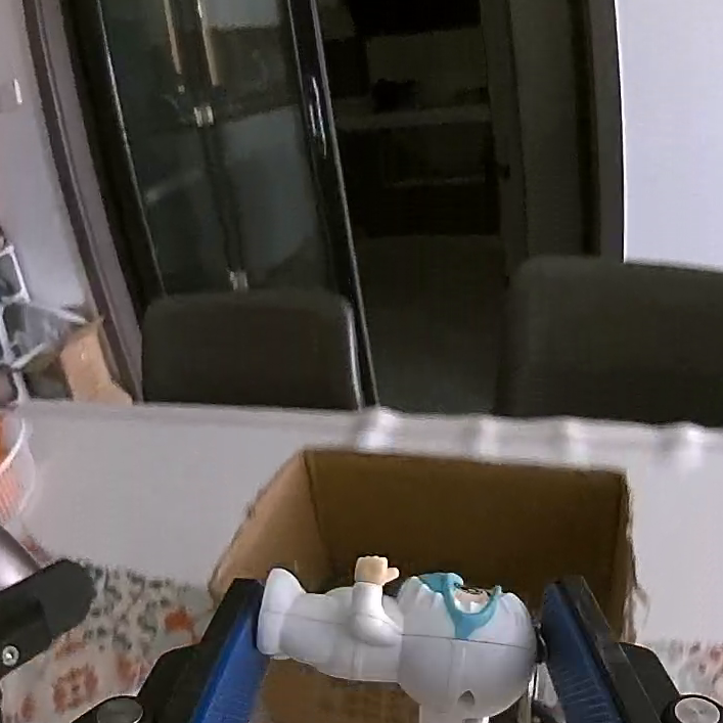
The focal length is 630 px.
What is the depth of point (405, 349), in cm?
249.2
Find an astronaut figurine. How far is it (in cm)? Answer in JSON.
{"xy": [456, 646], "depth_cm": 9.8}
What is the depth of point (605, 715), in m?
0.076
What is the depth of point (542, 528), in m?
0.427
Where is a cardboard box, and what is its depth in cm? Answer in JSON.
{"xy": [512, 527], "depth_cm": 43.4}
